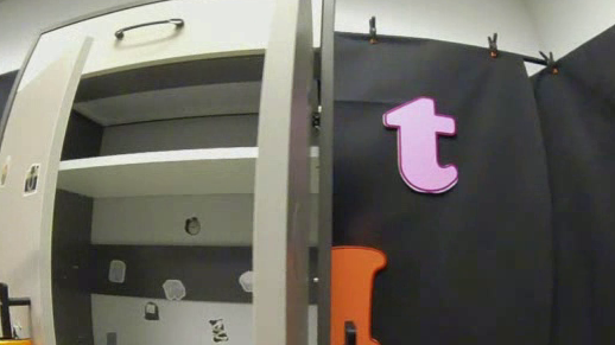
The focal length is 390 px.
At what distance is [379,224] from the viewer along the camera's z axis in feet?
3.06

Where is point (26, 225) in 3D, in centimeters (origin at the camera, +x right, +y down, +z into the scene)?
(-32.1, 4.7, 34.6)

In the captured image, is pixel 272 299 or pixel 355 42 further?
pixel 355 42

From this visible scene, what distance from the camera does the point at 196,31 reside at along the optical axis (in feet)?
1.81

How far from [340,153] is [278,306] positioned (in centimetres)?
85.0

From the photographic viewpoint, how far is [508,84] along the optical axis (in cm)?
107.3

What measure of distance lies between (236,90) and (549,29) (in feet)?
6.64

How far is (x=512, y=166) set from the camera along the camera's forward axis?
3.159 feet

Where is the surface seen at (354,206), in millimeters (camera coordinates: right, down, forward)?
(118, 97, 954)

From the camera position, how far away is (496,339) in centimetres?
78.8

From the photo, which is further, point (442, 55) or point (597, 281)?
point (442, 55)

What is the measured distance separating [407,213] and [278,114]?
80.2 centimetres

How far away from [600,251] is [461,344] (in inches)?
17.81

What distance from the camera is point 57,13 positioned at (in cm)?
170.9

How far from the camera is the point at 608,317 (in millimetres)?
627

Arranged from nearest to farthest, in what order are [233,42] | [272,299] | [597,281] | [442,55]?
[272,299]
[233,42]
[597,281]
[442,55]

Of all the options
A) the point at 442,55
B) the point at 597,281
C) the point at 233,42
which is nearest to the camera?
the point at 233,42

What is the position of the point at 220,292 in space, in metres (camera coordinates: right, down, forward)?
(-0.187, 0.279, 0.749)

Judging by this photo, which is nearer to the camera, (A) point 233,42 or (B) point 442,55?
(A) point 233,42

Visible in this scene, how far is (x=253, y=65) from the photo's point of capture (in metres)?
0.57

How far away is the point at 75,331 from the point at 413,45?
1.28 m

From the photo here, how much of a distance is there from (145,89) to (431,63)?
33.18 inches

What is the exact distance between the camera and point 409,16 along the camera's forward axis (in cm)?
190.5
